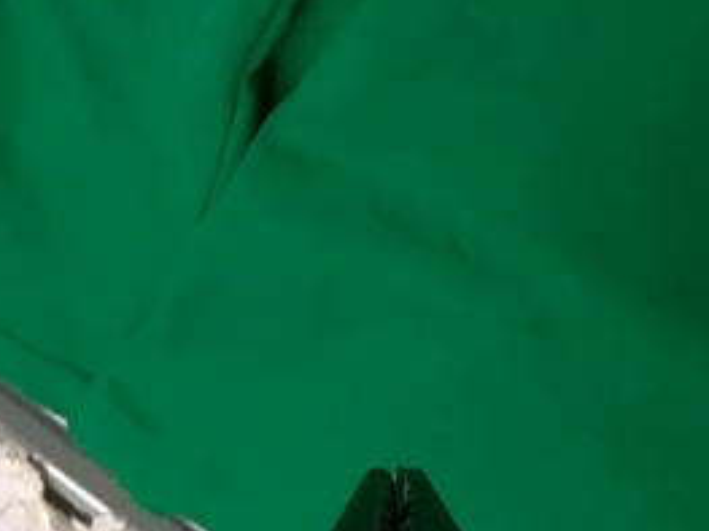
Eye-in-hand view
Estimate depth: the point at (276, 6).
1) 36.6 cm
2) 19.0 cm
2
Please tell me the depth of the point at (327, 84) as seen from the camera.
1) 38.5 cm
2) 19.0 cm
2
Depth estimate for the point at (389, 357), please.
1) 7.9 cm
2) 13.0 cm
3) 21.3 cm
3
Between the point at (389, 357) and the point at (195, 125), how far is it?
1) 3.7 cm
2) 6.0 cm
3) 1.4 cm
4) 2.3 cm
2
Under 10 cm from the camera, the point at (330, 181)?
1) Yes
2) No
2
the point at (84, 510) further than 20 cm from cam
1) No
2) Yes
2
